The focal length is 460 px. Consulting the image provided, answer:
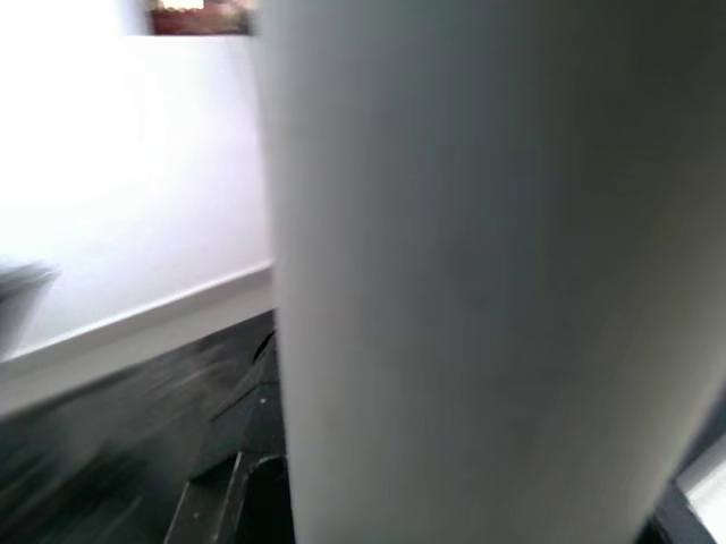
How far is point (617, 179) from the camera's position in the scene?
0.138ft

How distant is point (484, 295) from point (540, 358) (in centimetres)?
1.0

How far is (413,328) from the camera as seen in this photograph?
5.1 centimetres

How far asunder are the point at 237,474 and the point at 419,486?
2.4 centimetres

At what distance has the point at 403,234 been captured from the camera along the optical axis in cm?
4.7

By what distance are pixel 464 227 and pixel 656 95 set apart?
0.065 feet

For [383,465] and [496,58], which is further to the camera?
[383,465]

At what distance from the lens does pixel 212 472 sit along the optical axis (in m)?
0.06

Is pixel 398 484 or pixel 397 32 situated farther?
pixel 398 484

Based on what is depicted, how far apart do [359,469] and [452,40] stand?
5.2 centimetres

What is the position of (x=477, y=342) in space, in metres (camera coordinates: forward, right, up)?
(0.050, 0.012, -0.008)

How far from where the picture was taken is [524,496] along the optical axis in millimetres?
59

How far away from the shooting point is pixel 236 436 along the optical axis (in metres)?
0.06

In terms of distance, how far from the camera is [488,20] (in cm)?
3.9

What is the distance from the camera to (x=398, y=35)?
41 mm

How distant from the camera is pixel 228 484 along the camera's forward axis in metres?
0.06

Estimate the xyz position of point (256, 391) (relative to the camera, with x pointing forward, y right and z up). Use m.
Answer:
(0.070, -0.016, -0.019)

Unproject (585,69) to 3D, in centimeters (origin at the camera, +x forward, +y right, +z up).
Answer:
(3.9, 1.9, 1.7)

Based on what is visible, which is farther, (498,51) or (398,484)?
(398,484)

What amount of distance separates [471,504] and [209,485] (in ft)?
0.12
